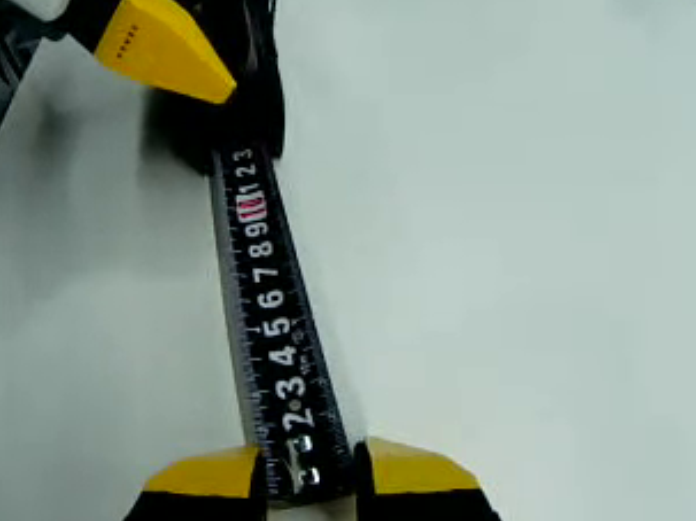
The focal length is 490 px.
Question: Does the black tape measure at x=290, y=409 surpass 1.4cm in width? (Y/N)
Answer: Y

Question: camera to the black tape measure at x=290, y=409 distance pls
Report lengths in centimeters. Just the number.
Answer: 12.0

